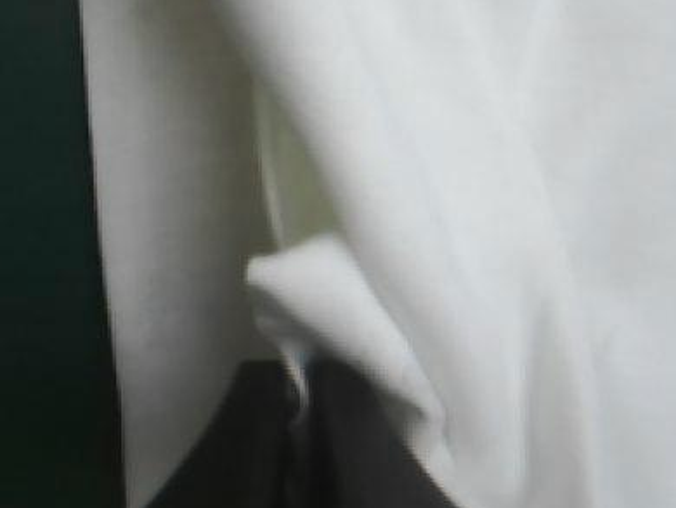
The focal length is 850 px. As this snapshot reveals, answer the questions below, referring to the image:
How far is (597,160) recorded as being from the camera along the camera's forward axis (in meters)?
0.146

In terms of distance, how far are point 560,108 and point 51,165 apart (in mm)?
83

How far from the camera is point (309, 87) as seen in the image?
0.121 metres

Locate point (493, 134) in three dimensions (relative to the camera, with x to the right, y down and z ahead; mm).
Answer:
(25, -19, 136)

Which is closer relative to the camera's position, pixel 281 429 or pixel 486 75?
pixel 281 429

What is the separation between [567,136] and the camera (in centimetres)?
14.4

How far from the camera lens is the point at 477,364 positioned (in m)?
0.133

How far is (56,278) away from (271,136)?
42 millimetres

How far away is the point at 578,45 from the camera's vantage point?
14.2 cm

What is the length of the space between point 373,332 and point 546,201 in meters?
0.040

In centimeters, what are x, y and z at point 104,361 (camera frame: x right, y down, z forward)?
(-3.8, 1.8, 14.1)

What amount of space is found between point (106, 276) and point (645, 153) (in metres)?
0.093

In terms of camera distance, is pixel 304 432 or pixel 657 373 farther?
pixel 657 373

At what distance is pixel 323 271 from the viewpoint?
0.406 ft

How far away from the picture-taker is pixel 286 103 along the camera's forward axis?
12.3 centimetres

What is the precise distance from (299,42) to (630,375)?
0.083m

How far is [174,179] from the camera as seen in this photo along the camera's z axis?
0.436ft

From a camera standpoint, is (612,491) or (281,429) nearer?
(281,429)

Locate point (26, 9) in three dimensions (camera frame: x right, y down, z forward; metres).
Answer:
(-0.047, -0.037, 0.127)

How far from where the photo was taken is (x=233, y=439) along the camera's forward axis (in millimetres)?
94
